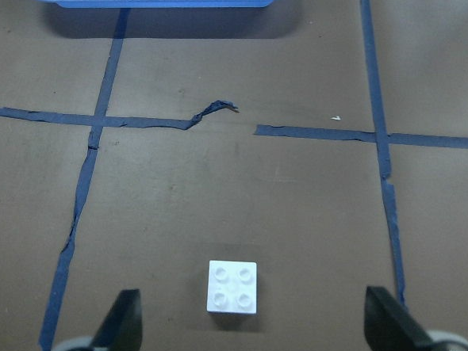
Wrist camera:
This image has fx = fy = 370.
Q1. how far do I still have to push forward to be even with the loose white block
Report lengths in millimeters. No need to be exact. Leave out the unit.
A1. 77

